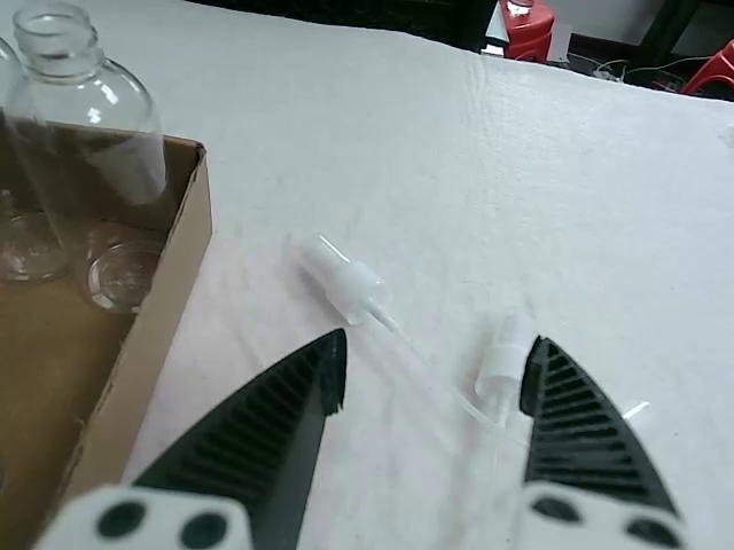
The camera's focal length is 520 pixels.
### How far does the camera sit from point 609,103 (m)? Number only.
0.365

### how far away is point 234,99 from the box wall near 161,309
Answer in m. Number only.
0.171

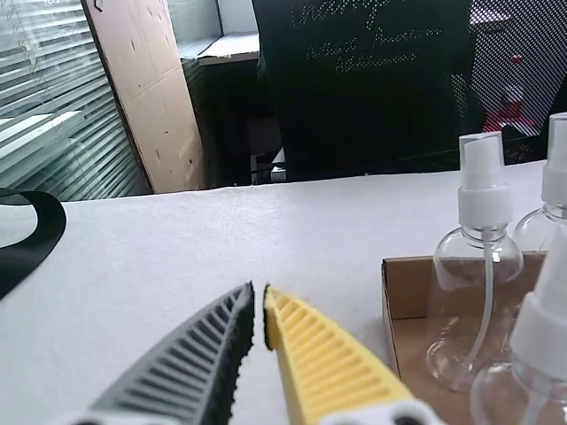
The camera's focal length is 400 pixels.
### How far does the camera sit from the box near 407,283 (m)? Number only.
0.280

### how far away is the box near 407,283 from the topped bottle near 483,266
Answer in m. Number only.
0.097

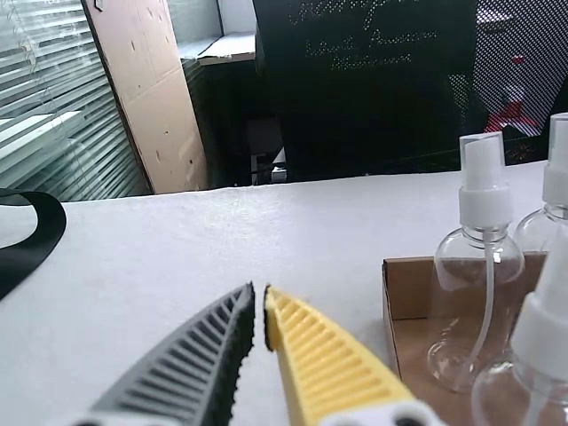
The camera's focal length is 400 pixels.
### How far does the camera sit from point 316,277 (m)? Number only.
0.361

### how far away is the box near 408,284 from the capped bottle near 484,257
Answer in m. Number only.
0.099

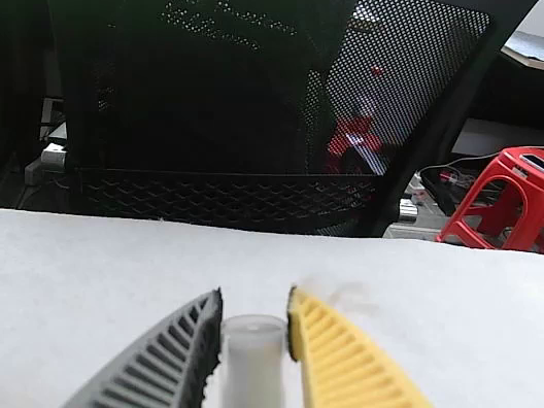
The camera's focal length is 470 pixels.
### How far does the camera sit from point 34,350 (m)? Number only.
0.278

### how far away is point 39,247 from point 229,86
Answer in m. Number only.
0.253

